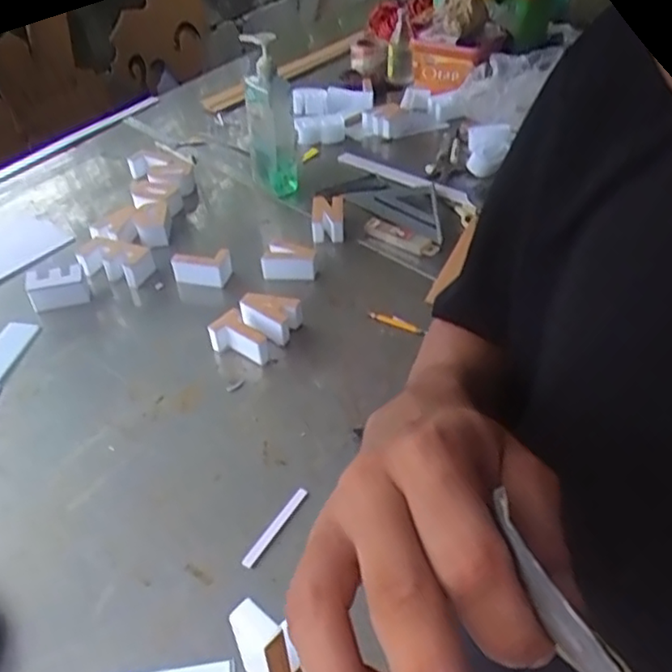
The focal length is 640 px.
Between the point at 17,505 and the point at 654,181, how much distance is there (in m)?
0.754

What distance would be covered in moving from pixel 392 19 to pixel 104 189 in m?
0.962

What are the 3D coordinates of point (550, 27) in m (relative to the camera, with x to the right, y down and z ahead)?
(0.618, -0.888, 1.841)

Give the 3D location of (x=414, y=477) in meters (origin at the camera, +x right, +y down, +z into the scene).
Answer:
(0.024, 0.044, 0.198)

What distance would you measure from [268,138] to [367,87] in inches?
18.75

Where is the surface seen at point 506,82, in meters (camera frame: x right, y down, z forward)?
(0.350, -0.522, 1.317)

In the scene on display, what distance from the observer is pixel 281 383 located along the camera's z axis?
2.933ft

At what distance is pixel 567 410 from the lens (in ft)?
1.023

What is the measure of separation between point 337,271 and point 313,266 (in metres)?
0.066

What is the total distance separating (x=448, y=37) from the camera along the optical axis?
1521 mm

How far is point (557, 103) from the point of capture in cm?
32.4

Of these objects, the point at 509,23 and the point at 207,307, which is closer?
the point at 207,307

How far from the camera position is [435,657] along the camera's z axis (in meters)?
0.157

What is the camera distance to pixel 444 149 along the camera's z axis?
53.16 inches

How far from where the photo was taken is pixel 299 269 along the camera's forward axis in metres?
1.048

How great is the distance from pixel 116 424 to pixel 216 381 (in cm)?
14.5

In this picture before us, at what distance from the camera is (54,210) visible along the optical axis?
1.359 metres

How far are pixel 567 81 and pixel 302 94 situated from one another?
124.4 centimetres

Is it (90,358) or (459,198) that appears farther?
(459,198)

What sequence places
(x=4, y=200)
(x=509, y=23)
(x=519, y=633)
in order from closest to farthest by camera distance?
(x=519, y=633) < (x=4, y=200) < (x=509, y=23)

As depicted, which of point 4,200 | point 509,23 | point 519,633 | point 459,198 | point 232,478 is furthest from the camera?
point 509,23

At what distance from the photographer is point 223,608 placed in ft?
2.127

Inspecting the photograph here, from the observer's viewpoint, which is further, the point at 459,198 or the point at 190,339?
the point at 459,198
